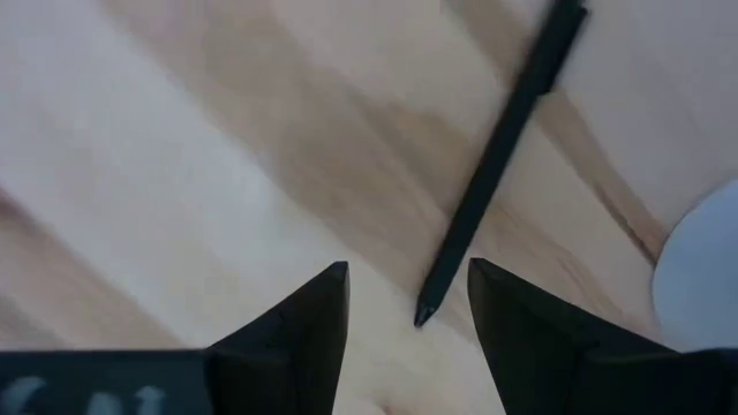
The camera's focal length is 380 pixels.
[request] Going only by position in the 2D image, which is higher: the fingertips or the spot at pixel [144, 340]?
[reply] The fingertips are higher in the 2D image.
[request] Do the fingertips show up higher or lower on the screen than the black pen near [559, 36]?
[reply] In the picture, the fingertips appear lower than the black pen near [559, 36].
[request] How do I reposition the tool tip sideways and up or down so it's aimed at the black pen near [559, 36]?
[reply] 54 mm right and 69 mm up, roughly.
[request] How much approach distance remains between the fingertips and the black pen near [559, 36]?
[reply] Something like 45 mm.
